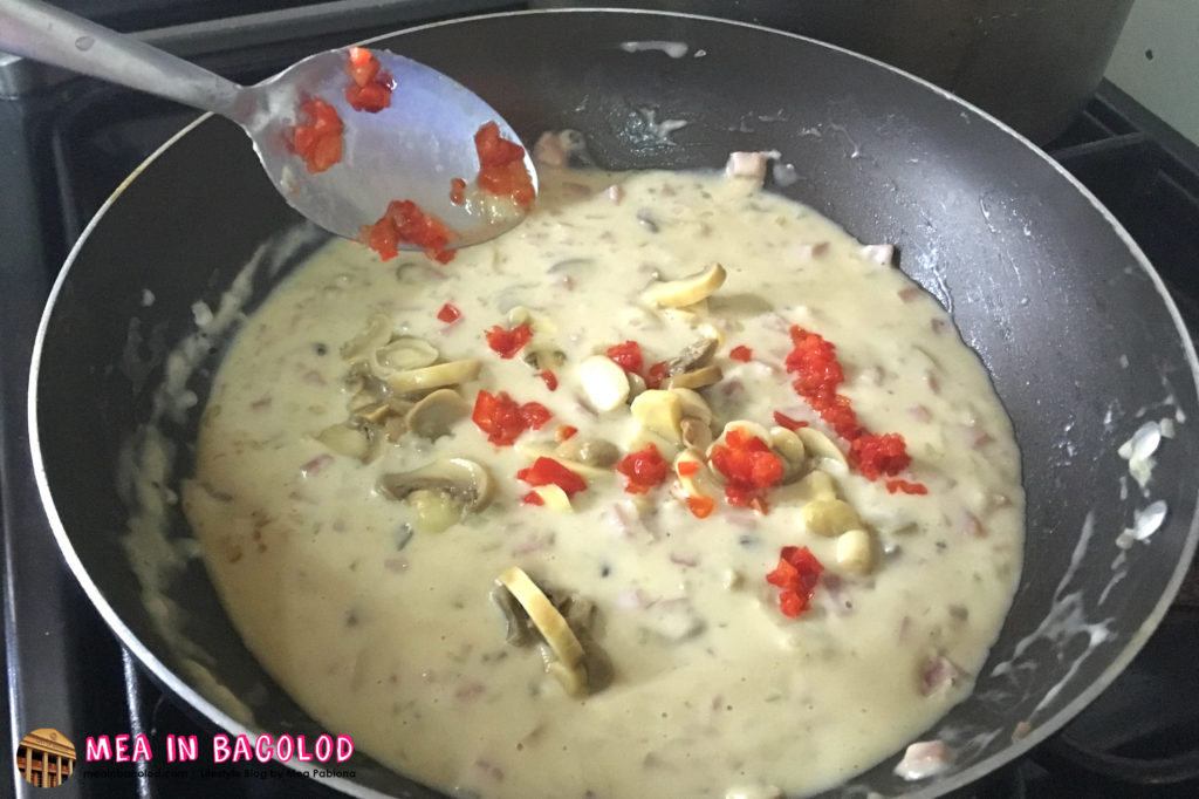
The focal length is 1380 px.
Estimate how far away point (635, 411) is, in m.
0.353
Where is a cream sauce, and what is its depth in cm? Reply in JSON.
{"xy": [615, 547], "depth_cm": 33.2}
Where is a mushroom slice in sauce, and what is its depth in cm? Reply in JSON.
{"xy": [549, 630], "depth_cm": 30.8}
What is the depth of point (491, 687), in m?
0.308
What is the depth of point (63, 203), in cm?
37.4
